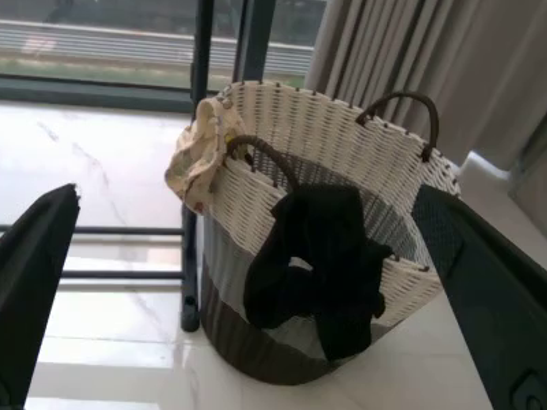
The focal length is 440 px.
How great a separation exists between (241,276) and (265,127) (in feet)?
1.09

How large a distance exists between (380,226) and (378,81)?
0.59 metres

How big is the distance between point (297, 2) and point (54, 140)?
86.8 centimetres

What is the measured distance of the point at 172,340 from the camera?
35.83 inches

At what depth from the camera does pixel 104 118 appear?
56.49 inches

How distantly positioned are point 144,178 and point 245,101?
19.95 inches

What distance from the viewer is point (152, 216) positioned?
45.48 inches

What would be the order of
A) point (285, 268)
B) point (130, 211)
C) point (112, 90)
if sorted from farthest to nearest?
point (112, 90) > point (130, 211) > point (285, 268)

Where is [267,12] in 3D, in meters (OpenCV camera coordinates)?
(-0.022, -0.556, 1.293)

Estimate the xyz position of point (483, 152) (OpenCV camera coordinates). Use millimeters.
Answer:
(696, -177, 1600)

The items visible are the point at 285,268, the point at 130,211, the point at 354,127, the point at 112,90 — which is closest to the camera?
the point at 285,268

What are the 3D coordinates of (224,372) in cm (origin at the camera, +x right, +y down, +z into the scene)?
(-10.0, 34.0, 88.7)

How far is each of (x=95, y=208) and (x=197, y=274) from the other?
35.2 centimetres

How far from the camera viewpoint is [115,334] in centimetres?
88.6

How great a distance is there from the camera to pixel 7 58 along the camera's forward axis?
1.36m

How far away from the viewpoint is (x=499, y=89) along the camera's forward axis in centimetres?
146.3

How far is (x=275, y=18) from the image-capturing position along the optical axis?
1403 mm

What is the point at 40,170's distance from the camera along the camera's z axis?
1190mm

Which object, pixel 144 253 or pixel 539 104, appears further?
pixel 539 104

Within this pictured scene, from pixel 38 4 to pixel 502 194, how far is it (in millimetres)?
1605

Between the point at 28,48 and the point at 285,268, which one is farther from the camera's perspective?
the point at 28,48

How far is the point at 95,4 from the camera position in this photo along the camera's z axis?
131.2 cm

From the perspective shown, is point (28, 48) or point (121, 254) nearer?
point (121, 254)
